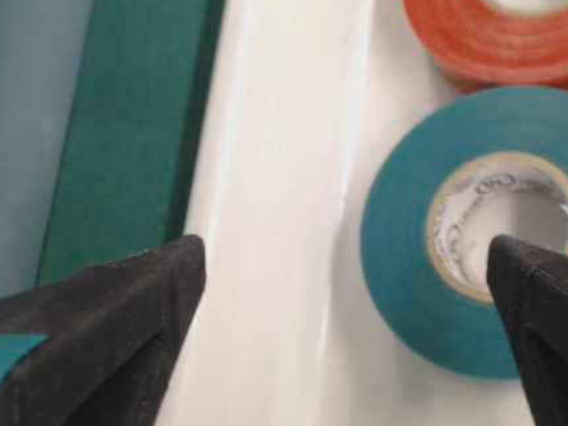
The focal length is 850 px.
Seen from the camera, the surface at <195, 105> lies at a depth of 263 mm.
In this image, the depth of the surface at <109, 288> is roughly 127 mm.
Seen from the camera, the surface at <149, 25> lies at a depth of 280 mm.
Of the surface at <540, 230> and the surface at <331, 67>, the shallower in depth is the surface at <540, 230>.
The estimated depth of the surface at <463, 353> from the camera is 191 mm.
